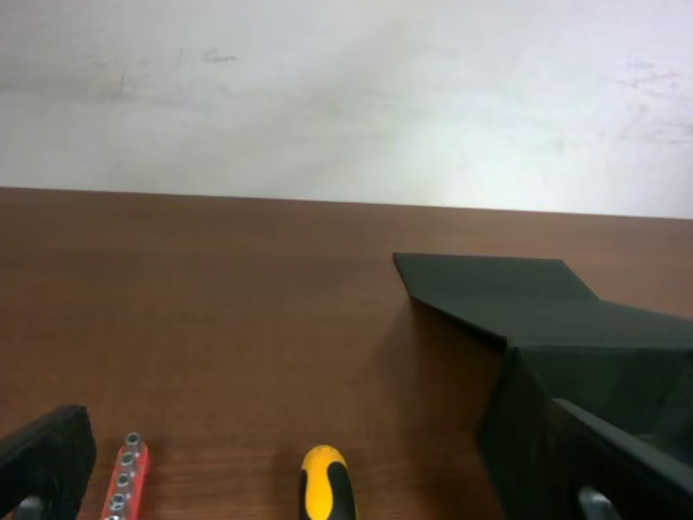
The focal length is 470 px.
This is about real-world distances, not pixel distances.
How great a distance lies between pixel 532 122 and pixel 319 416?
0.502m

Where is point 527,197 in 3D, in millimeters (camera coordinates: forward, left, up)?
(692, -260, 91)

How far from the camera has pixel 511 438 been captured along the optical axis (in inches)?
10.95

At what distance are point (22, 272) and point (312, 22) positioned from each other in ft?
1.310

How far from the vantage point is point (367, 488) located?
0.275 m

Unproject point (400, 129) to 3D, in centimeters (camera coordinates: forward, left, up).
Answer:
(60.8, -6.9, 16.8)

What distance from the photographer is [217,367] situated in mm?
343

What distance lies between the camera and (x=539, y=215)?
27.29 inches

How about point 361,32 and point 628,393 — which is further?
point 361,32

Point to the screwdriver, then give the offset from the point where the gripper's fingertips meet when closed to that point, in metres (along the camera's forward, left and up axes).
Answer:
(324,488), offset (0.142, 0.005, -0.082)

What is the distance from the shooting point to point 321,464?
25.0 centimetres

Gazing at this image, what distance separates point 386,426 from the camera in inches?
12.53

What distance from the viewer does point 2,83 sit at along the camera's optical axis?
1.648ft

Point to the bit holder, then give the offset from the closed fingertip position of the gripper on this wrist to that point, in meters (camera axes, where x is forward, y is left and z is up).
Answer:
(124, 481), offset (0.144, 0.110, -0.083)

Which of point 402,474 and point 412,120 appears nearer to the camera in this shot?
point 402,474

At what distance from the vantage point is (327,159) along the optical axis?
614mm

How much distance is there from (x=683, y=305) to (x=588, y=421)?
21.17 inches

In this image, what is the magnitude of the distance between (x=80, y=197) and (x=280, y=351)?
36.8 centimetres

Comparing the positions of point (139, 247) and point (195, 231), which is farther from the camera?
point (195, 231)
